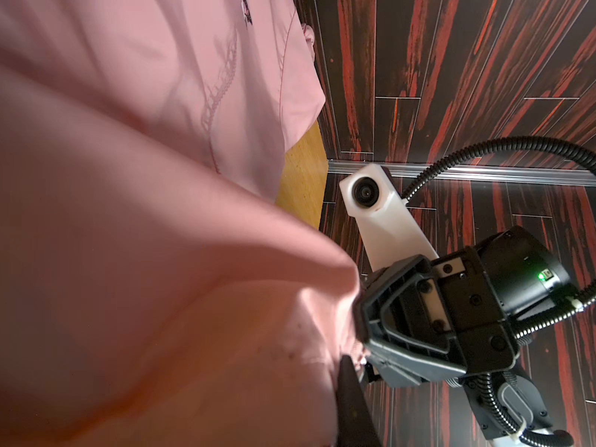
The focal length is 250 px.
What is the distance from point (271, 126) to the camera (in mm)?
332

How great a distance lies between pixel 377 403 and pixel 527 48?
811 mm

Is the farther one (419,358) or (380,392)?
(380,392)

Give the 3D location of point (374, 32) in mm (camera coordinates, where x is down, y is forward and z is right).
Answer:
(-348, 480, 152)

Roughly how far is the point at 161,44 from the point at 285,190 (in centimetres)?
36.2

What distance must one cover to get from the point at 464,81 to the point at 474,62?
4.2 centimetres

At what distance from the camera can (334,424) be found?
0.064 m

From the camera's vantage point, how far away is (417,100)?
585 mm

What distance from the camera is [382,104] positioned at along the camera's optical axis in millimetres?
625

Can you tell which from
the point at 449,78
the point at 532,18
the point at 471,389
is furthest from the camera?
the point at 449,78

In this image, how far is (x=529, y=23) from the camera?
39.1 cm

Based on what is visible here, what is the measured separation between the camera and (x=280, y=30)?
1.092 feet

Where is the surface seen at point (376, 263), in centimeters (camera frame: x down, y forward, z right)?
(3.0, 19.5, 6.4)

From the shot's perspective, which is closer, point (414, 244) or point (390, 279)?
point (390, 279)

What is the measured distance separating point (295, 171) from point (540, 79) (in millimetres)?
542

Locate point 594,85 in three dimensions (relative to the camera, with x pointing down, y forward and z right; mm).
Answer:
(-269, 443, 612)

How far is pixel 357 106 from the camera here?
65.4 cm

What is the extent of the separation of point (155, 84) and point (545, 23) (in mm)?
609

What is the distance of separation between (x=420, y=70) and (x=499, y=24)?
14.7 cm

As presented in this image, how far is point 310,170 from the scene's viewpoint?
0.664 m

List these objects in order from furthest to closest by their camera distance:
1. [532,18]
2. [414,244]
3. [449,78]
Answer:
[449,78], [532,18], [414,244]

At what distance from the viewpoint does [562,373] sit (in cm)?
53.6

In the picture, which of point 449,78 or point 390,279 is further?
point 449,78
